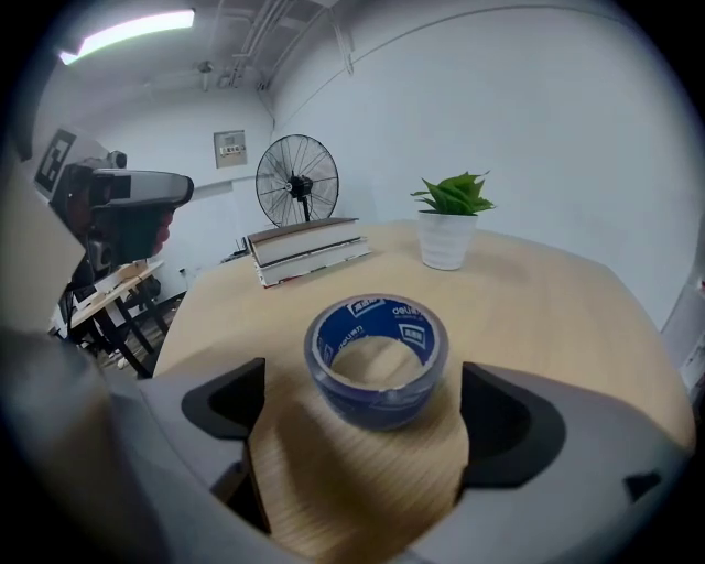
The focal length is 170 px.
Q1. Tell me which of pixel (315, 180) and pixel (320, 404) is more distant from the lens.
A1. Pixel (315, 180) is farther.

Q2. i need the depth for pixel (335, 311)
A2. Roughly 12.4 cm from the viewpoint.

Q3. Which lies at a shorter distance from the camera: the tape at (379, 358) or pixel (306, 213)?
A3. The closer one is the tape at (379, 358).

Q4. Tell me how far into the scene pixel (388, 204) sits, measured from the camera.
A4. Roughly 113.0 cm.

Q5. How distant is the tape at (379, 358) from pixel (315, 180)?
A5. My estimate is 134.9 cm.

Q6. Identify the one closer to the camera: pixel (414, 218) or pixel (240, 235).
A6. Pixel (414, 218), it seems.

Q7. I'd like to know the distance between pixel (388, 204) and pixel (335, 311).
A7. The distance is about 119.6 cm.

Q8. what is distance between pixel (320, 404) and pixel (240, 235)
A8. Estimated: 276.0 cm.

